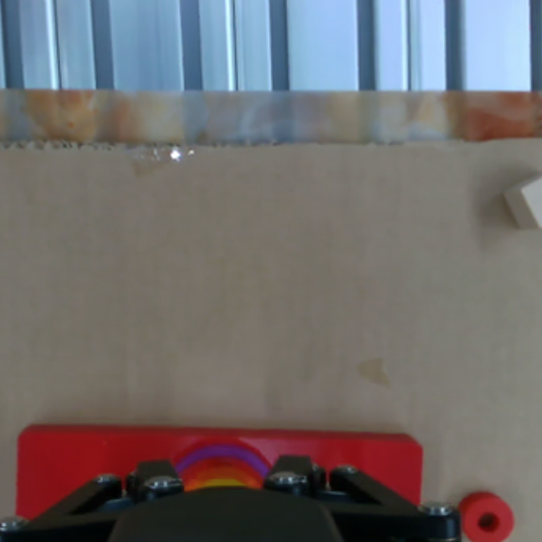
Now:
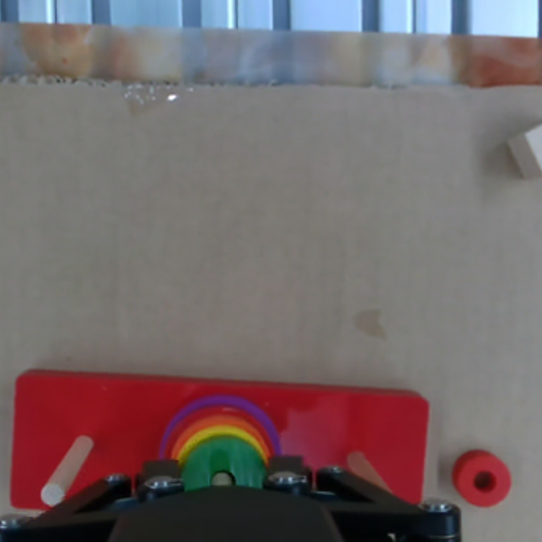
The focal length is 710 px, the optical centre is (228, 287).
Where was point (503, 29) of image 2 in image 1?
[496, 85]
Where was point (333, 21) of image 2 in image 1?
[330, 82]
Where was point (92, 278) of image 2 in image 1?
[101, 335]
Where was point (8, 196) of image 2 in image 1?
[18, 258]
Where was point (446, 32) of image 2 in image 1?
[441, 88]
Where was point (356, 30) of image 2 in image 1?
[353, 89]
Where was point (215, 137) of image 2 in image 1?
[218, 196]
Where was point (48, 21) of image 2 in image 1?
[52, 87]
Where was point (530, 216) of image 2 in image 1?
[526, 265]
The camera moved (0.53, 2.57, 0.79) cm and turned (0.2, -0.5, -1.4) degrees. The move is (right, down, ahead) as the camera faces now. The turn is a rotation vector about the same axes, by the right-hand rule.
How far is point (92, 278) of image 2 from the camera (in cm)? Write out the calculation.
Match in image 1: (101, 335)
Lens distortion: small
Without the rotation = (101, 335) rotated by (-0.2, 0.5, 1.4) degrees = (106, 334)
Disparity in y = 334 - 278 = 56 px
Pixels from centre = 334 - 287 = 47 px
Depth = (focal length * move down - pixels from centre * move ahead) / disparity = (710 * 2.57 - 47 * 0.79) / 56 = (1824.7 - 37.13) / 56 = 1787.57 / 56 = 31.9 cm
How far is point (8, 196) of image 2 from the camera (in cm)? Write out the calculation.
Match in image 1: (18, 258)
Lens distortion: small
Without the rotation = (18, 258) rotated by (-0.2, 0.5, 1.4) degrees = (25, 256)
Disparity in y = 256 - 196 = 60 px
Pixels from centre = 256 - 287 = -31 px
Depth = (focal length * move down - pixels from centre * move ahead) / disparity = (710 * 2.57 - (-31) * 0.79) / 60 = (1824.7 - (-24.49)) / 60 = 1849.19 / 60 = 30.8 cm
